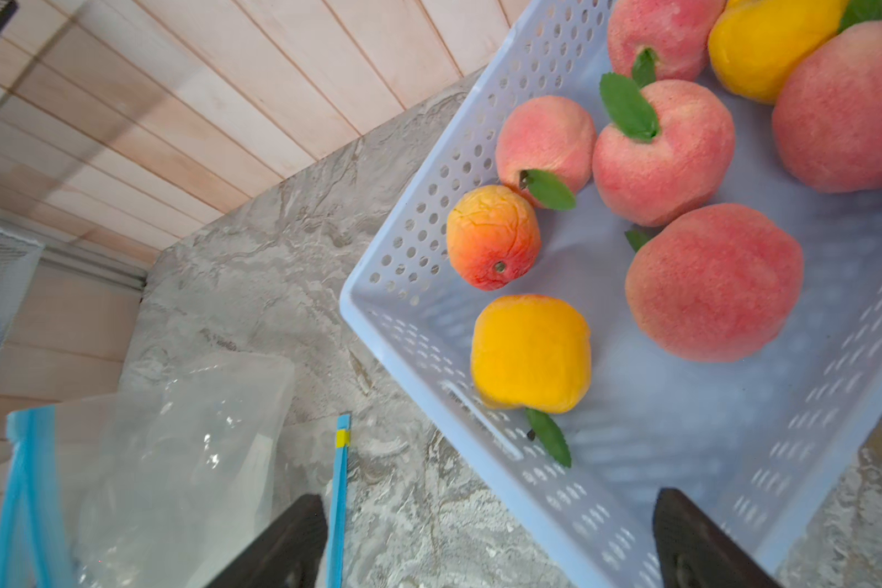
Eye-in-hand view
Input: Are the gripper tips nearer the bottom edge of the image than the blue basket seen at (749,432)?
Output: Yes.
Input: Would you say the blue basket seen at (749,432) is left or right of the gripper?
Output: Right, judging by the image.
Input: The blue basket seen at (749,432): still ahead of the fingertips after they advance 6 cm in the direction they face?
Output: Yes.
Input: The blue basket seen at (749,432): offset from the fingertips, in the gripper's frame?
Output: Go 14.0 cm right, 5.7 cm down and 8.7 cm forward.
